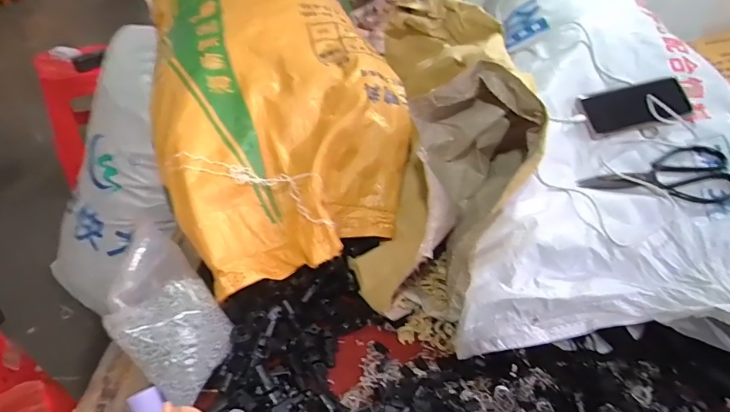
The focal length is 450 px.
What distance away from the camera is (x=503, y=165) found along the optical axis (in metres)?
0.677

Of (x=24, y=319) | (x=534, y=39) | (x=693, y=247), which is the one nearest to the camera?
(x=693, y=247)

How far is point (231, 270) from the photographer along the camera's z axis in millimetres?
583

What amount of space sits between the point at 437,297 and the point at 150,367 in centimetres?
38.1

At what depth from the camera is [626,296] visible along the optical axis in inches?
21.45

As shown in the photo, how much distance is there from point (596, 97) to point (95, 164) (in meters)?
1.179

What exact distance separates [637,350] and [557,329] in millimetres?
157

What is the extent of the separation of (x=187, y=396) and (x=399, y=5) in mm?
716

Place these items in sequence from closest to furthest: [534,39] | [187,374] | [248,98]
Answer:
1. [187,374]
2. [248,98]
3. [534,39]

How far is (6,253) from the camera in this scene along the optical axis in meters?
1.542

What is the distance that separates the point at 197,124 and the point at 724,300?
2.299 feet

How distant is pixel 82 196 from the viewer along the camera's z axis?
1236mm

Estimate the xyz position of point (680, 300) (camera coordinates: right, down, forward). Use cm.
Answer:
(37.5, 11.2, 53.0)

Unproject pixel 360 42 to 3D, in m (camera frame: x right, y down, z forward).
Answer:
(-0.007, -0.278, 0.777)

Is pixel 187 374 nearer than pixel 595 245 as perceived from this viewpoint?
Yes

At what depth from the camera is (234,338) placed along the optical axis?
0.584 metres

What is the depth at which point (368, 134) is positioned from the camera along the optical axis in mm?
655

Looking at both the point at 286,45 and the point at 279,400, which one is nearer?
the point at 279,400

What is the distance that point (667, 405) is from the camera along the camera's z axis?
0.562 metres

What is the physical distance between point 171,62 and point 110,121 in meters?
0.529

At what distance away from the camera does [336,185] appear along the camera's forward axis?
67.8 centimetres

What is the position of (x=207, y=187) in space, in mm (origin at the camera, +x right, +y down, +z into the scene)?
(-214, -25, 616)
